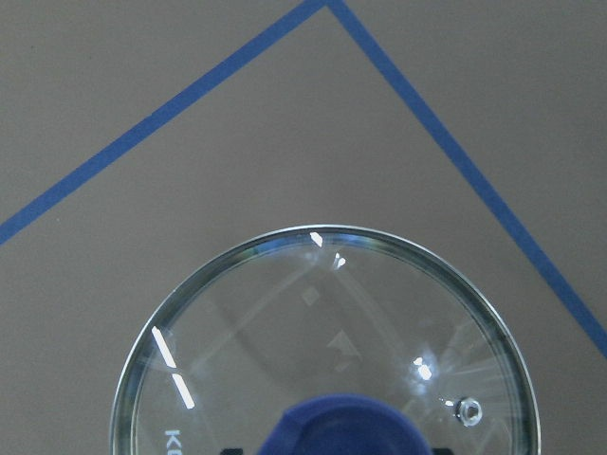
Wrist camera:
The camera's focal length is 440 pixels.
Let me know the depth of pixel column 376, row 192. In cm, please. Answer in a sentence.
Pixel column 376, row 192 has a depth from the camera of 26.7 cm.
From where this photo was taken, how far away is pixel column 24, row 142, in cm? Answer in a sentence.
As far as I can tell, pixel column 24, row 142 is 26.5 cm from the camera.
Along the viewing direction, how far away is pixel column 523, row 80, in cm? Answer in a sentence.
The camera sees pixel column 523, row 80 at a depth of 27.1 cm.
Depth estimate for pixel column 568, row 184, please. In cm, please. Answer in a sentence.
Seen from the camera, pixel column 568, row 184 lies at a depth of 26.9 cm.
distance pixel column 24, row 142 and pixel column 568, row 184
In cm, please. Answer in a sentence.
distance from pixel column 24, row 142 to pixel column 568, row 184 is roughly 33.2 cm
Can you tell how far pixel column 21, row 140 is from the camera, in cm? Answer in a sentence.
The camera's distance to pixel column 21, row 140 comes out to 26.5 cm.
How distant is pixel column 21, row 140 from pixel column 279, row 20, in cm? Answer in a sentence.
The direct distance between pixel column 279, row 20 and pixel column 21, row 140 works out to 17.3 cm.
Where along the depth axis is pixel column 279, row 20, counting from the camera, in cm? Answer in a sentence.
Pixel column 279, row 20 lies at roughly 27.1 cm from the camera.
